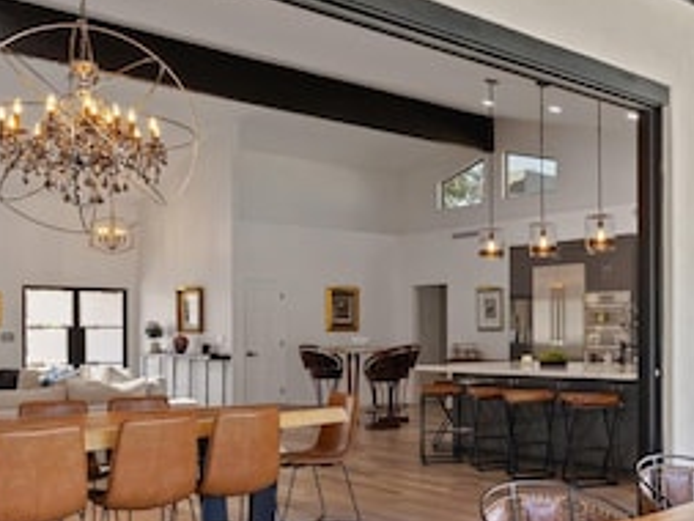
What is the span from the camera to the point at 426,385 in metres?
8.44

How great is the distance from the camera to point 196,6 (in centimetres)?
733

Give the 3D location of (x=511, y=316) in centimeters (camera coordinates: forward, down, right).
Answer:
(1222, 82, 242)

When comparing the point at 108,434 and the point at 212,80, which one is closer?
the point at 108,434

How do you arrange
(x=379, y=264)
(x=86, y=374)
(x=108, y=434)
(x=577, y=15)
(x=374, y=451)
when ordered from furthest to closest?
(x=379, y=264) > (x=86, y=374) > (x=374, y=451) > (x=108, y=434) > (x=577, y=15)

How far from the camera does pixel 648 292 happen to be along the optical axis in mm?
3952

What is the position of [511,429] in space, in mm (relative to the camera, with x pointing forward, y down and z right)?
(7438, 1513, 1475)

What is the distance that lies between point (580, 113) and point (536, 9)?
7.05m

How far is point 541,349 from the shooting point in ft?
37.9

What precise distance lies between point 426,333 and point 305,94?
5.70 meters

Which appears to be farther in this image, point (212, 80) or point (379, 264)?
point (379, 264)

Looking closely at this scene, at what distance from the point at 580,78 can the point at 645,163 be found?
68 centimetres

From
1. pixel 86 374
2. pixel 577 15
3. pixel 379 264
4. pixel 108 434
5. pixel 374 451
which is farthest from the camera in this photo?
pixel 379 264

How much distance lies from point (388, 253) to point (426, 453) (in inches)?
259

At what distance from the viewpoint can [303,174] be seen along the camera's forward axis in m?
13.5

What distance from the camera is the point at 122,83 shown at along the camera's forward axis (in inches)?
400

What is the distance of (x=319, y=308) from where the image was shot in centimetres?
1392

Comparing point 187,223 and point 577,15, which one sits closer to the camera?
point 577,15

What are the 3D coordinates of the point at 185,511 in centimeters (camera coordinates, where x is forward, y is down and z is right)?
(626, 176, -108)

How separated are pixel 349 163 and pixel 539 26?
10.4m

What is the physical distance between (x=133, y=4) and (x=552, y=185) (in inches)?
238

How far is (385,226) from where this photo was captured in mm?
14660

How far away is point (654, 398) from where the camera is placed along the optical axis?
389 centimetres
